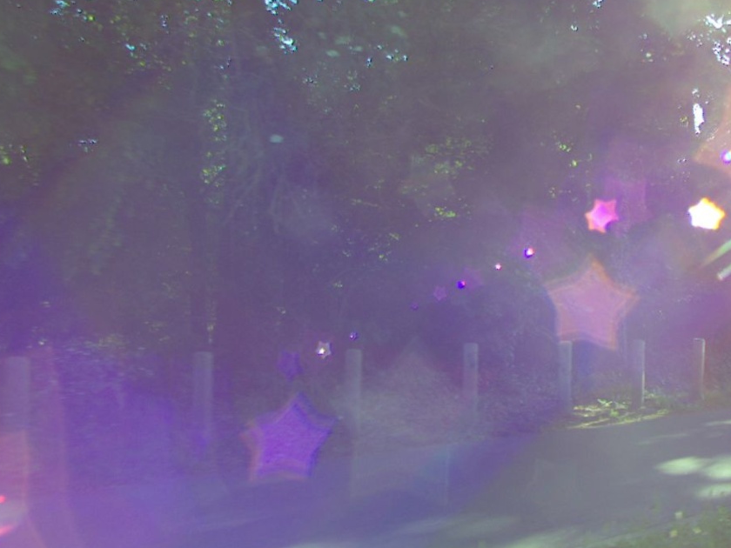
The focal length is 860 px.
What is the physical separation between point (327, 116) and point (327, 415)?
3.29 metres

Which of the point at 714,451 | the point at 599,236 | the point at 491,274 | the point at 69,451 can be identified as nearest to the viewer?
the point at 69,451

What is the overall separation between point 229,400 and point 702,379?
836cm

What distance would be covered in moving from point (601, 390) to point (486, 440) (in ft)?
14.3

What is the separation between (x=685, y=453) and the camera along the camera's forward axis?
823cm

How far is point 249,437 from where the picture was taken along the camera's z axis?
801 cm

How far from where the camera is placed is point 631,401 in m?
11.7

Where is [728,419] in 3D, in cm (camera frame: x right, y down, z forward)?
(449, 174, 1053)

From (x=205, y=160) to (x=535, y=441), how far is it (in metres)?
4.29

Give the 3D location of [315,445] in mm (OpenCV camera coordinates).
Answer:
(-463, 1547, 8022)

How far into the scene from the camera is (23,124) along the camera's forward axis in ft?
26.1

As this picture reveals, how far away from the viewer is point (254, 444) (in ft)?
25.4

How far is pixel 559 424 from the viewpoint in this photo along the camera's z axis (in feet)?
32.5

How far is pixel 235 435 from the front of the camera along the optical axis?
26.0 feet

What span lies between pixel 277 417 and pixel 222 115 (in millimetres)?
3019

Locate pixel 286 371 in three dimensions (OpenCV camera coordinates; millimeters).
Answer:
(-966, 1173, 10670)

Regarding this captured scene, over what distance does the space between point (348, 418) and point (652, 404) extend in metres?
5.18

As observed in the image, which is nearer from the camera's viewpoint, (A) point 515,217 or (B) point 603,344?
(A) point 515,217

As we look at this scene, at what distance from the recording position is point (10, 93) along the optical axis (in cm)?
871

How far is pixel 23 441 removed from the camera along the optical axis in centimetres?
639

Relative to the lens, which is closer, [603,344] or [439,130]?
[439,130]

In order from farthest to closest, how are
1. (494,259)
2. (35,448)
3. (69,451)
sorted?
(494,259) > (69,451) > (35,448)

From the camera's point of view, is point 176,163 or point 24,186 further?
point 176,163
